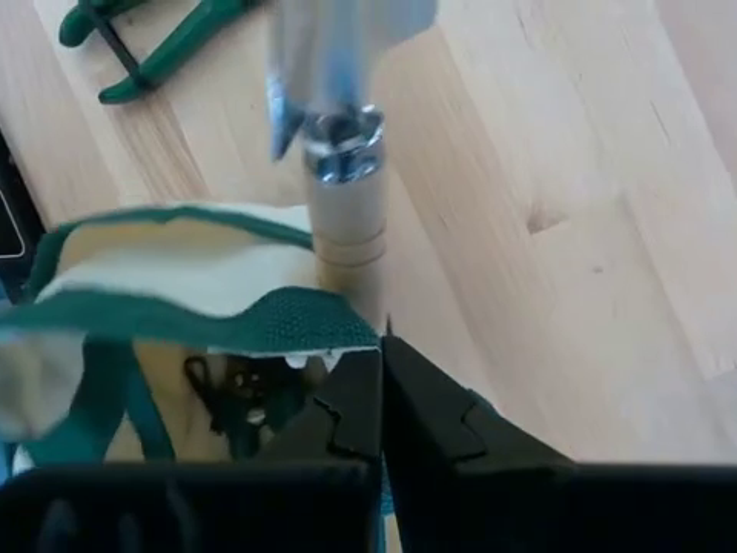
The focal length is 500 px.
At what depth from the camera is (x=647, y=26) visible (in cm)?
24.3

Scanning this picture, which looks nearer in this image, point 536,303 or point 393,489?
point 393,489

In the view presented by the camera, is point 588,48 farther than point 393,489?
Yes

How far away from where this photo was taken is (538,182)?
25.0cm

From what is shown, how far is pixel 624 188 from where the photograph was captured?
0.815ft

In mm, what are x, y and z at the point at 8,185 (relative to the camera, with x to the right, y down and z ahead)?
(-196, -50, 256)

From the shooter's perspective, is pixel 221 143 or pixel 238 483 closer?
pixel 238 483

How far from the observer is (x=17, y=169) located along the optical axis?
0.264 m

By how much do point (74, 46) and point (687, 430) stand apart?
37.4 centimetres

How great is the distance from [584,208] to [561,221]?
0.013 metres

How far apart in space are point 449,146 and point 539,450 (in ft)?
0.680

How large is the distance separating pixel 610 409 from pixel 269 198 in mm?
203

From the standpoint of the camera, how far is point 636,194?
9.78 inches

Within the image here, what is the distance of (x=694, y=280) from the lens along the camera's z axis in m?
0.250

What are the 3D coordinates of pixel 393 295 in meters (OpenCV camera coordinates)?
(0.013, 0.010, 0.257)

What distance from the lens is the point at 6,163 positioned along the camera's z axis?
0.261 m

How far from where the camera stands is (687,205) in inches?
9.76

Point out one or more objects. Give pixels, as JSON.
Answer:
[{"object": "rigid trowel", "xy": [335, 108]}]
